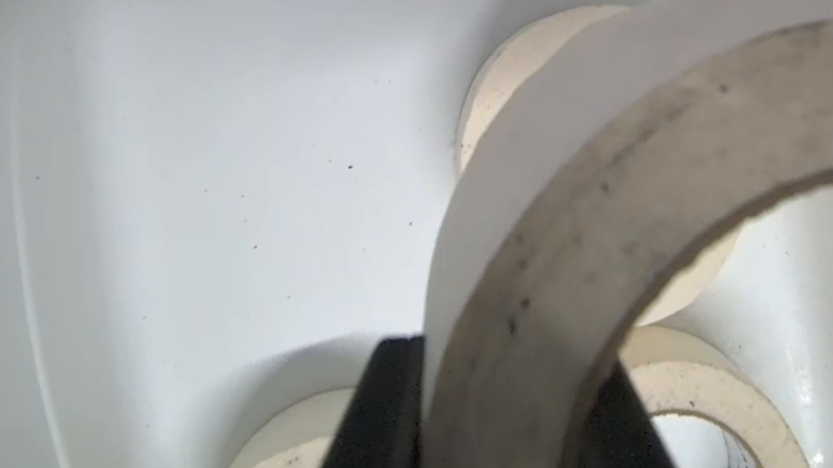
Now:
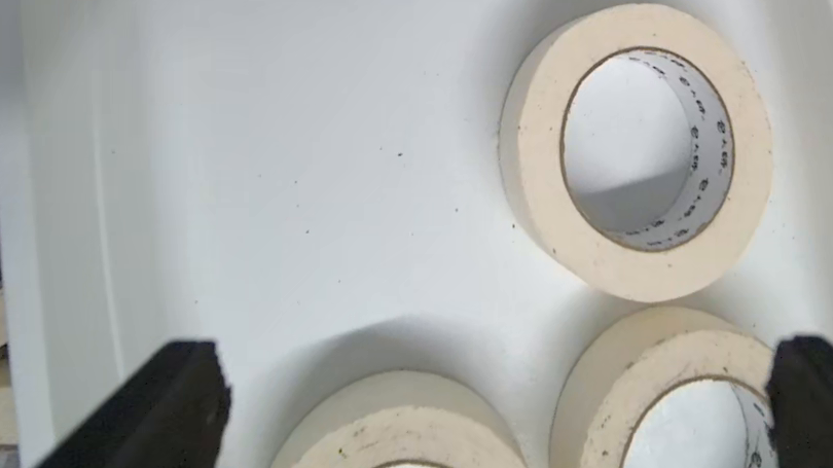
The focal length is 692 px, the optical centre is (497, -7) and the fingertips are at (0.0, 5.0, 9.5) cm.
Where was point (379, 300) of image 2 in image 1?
[330, 317]
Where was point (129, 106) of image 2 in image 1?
[62, 119]
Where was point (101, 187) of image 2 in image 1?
[18, 211]
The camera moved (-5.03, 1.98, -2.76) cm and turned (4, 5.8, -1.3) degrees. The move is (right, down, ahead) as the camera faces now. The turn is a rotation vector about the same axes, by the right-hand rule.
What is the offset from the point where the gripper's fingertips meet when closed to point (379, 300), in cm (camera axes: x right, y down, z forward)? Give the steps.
Same point in image 1: (330, 317)
Lens distortion: small
Without the rotation = (330, 317) rotated by (-4, -5.8, 1.3) degrees = (237, 385)
Disparity in x = 237 − 379 = -142 px
Pixels from centre = 237 − 497 = -260 px
Depth = (focal length × move right − pixels from centre × move ahead) ÷ disparity = (692 × (-5.03) − (-260) × (-2.76)) ÷ (-142) = (-3480.76 − 717.6) ÷ (-142) = -4198.36 ÷ (-142) = 29.6 cm
Right of the camera ≈ -5.0 cm
Down from the camera ≈ 12.3 cm
From the fingertips = (right, down, depth) − fingertips = (-5.0, 12.3, 29.6) − (0.0, 5.0, 9.5) = (-5.0, 7.3, 20.1) cm
Would closing now pinch that exact spot? no
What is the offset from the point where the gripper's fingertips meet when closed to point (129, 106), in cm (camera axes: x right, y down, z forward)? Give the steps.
Same point in image 1: (62, 119)
Lens distortion: small
Without the rotation = (62, 119) rotated by (-4, -5.8, 1.3) degrees = (-54, 169)
Disparity in x = -54 − 129 = -183 px
Pixels from centre = -54 − 497 = -551 px
Depth = (focal length × move right − pixels from centre × move ahead) ÷ disparity = (692 × (-5.03) − (-551) × (-2.76)) ÷ (-183) = (-3480.76 − 1520.76) ÷ (-183) = -5001.52 ÷ (-183) = 27.3 cm
Right of the camera ≈ -14.5 cm
Down from the camera ≈ 4.2 cm
From the fingertips = (right, down, depth) − fingertips = (-14.5, 4.2, 27.3) − (0.0, 5.0, 9.5) = (-14.5, -0.8, 17.8) cm
Would closing now pinch that exact spot? no
